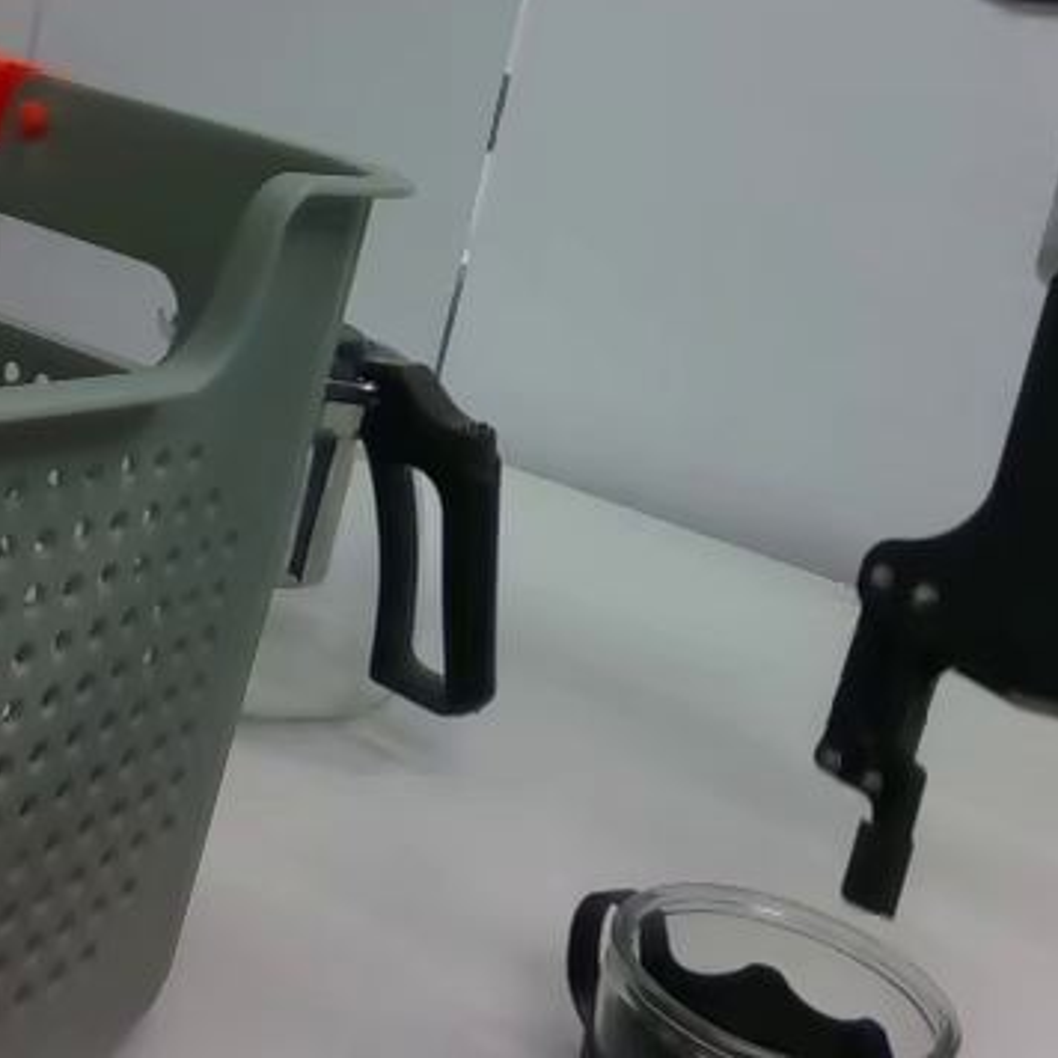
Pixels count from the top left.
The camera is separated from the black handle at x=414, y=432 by 55.8 centimetres.
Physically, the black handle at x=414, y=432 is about 10.9 centimetres in length.
